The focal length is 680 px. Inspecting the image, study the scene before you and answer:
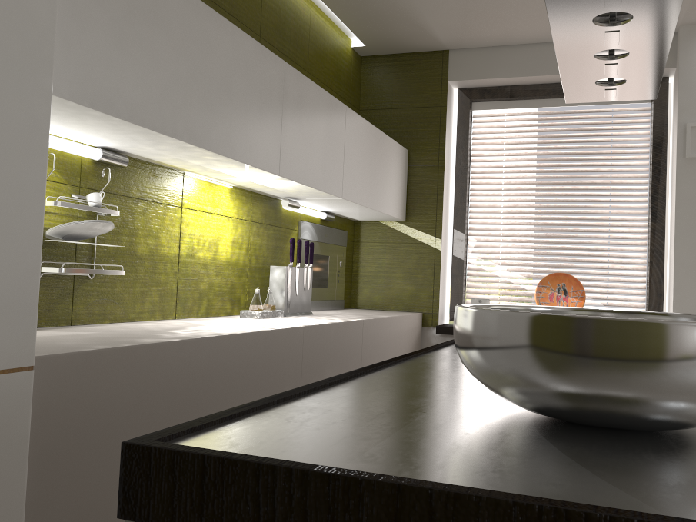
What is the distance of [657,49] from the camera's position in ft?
6.61

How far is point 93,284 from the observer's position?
211 centimetres

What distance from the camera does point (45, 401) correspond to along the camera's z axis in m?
1.34

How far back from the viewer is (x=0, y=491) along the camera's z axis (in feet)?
4.07

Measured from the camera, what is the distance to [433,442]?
54 centimetres

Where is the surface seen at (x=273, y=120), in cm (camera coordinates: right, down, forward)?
(-27, -51, 246)

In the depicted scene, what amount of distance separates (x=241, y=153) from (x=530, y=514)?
6.54 ft

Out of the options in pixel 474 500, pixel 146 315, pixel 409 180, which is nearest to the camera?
pixel 474 500

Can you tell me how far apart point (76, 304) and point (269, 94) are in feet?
3.19

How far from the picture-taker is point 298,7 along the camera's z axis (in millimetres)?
3389

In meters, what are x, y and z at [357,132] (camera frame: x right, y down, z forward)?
(0.04, -0.62, 3.28)

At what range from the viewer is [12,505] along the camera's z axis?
1.27 metres

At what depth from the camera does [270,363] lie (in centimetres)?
222

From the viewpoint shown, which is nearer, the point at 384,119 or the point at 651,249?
the point at 651,249

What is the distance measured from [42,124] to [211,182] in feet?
4.61

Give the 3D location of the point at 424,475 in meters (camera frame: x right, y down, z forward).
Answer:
(0.05, 0.14, 0.45)

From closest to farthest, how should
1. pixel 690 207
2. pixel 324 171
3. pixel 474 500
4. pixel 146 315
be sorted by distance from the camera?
pixel 474 500 < pixel 146 315 < pixel 324 171 < pixel 690 207

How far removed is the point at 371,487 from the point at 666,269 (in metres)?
3.95

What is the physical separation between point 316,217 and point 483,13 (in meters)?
1.37

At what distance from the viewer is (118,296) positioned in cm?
221

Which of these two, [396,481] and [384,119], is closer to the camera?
[396,481]

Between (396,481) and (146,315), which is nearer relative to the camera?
(396,481)

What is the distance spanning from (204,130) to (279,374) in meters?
0.83
